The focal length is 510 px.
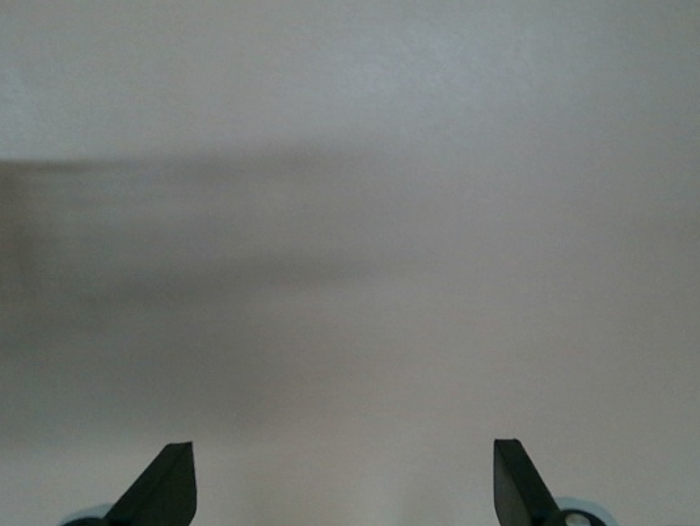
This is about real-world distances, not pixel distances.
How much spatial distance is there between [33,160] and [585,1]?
0.559 metres

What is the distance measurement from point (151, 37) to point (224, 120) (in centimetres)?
9.8

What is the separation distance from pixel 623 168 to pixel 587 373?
9.41 inches

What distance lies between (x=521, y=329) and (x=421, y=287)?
0.126m

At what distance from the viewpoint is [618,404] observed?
1.947 ft

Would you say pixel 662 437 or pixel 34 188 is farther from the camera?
pixel 662 437

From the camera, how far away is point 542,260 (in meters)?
0.542

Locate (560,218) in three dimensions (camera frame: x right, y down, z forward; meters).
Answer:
(0.224, -0.048, 0.528)

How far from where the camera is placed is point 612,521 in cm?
64.4

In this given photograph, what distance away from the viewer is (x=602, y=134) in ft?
1.649

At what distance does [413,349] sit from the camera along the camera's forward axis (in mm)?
573

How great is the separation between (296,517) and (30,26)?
0.607 metres

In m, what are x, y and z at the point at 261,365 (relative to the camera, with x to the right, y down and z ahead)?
(-0.099, 0.116, 0.580)

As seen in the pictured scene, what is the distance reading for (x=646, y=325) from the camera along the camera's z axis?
56.3 centimetres

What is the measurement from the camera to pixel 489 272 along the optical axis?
1.791 feet

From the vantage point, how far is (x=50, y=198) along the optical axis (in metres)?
0.527

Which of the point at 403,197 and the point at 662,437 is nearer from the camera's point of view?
the point at 403,197

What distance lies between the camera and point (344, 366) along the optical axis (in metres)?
0.580

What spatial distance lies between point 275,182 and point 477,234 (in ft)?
0.713

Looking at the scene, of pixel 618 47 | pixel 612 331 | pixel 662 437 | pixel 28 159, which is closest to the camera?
pixel 618 47

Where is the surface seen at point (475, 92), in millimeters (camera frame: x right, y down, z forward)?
(124, -168, 493)

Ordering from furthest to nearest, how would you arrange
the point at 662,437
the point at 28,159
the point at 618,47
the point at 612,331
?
the point at 662,437 > the point at 612,331 > the point at 28,159 > the point at 618,47

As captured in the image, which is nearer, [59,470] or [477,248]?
[477,248]
